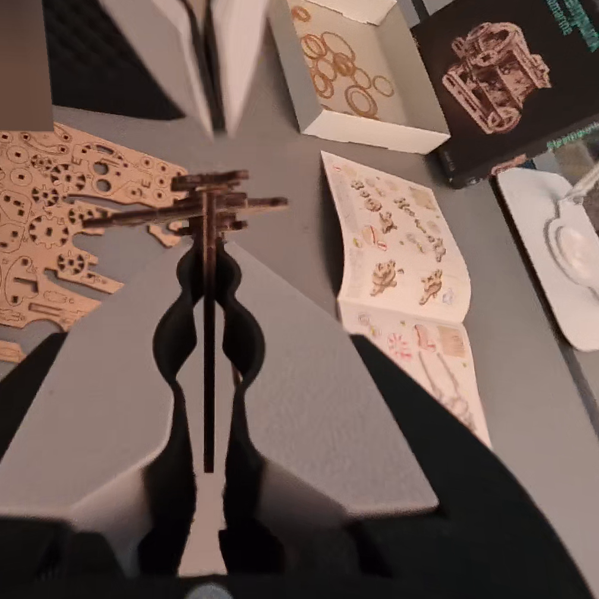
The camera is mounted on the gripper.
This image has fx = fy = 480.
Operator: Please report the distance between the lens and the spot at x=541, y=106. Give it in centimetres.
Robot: 48.3
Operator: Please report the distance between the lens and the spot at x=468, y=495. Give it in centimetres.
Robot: 7.2
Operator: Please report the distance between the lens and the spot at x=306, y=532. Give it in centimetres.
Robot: 7.0
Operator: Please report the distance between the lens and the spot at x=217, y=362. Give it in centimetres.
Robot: 31.3
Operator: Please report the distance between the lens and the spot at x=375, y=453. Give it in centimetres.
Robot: 7.5
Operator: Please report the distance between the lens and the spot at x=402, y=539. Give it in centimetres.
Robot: 6.5
